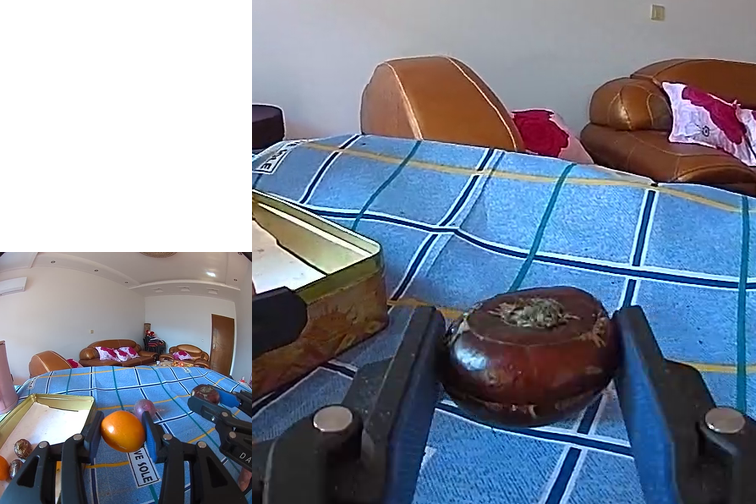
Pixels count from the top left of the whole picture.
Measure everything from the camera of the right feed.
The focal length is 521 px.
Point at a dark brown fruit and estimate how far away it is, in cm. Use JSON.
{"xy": [531, 365], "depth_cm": 9.7}
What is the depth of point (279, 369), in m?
0.244
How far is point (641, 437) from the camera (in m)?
0.082
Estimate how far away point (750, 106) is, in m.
2.739
